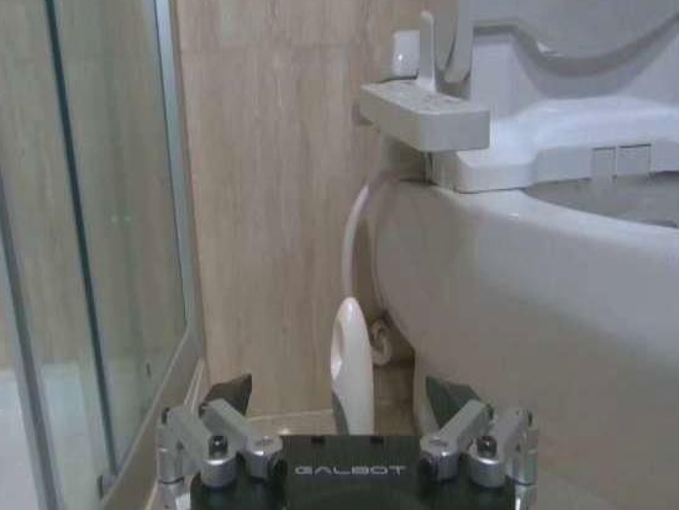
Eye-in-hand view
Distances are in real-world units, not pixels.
Q1. What's the length of the vector from the spot at pixel x=564, y=187 to the spot at pixel x=182, y=90?
A1. About 25.9 inches

Q2. How far does the camera sit from the spot at pixel x=178, y=37?
A2. About 29.1 inches

Q3. Less than 10 inches from the camera: is that where the spot at pixel x=327, y=43 is? Write 1 for yes and 0 for no.
A3. 0

Q4. Tell me how far into the scene the spot at pixel x=608, y=355 sits, measured from the camera.
A4. About 12.6 inches

Q5. Checking: how far is the spot at pixel x=182, y=90 from my camera right now?
A5. About 29.7 inches

Q6. Is the distance from the camera to the spot at pixel x=346, y=37 smaller than the distance from the camera to the spot at pixel x=564, y=187? Write 1 for yes and 0 for no.
A6. 0

